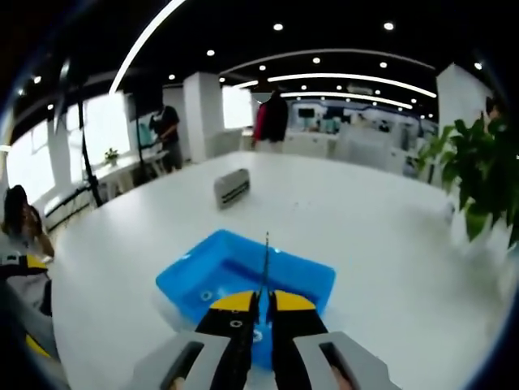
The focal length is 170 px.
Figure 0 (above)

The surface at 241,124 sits 516 centimetres from the camera.
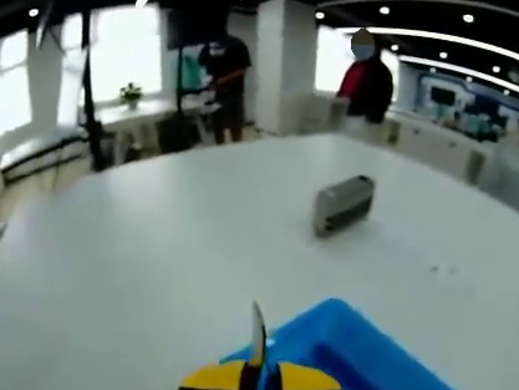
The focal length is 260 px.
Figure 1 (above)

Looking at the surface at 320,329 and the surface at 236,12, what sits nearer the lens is the surface at 320,329.
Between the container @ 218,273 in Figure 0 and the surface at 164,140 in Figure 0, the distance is 239 centimetres.
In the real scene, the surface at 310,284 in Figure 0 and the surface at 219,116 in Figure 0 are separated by 453 centimetres, point to point.
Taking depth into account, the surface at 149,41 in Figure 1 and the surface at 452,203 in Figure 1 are 452 centimetres apart.
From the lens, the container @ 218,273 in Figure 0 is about 23 centimetres away.
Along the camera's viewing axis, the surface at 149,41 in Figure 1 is 351 centimetres out.
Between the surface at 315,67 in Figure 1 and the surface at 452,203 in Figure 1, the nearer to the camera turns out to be the surface at 452,203 in Figure 1.
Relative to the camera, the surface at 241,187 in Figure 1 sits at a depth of 52 centimetres.
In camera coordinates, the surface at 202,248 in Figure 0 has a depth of 22 centimetres.
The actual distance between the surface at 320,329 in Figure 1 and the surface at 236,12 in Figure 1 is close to 494 centimetres.
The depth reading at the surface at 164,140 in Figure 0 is 199 centimetres.
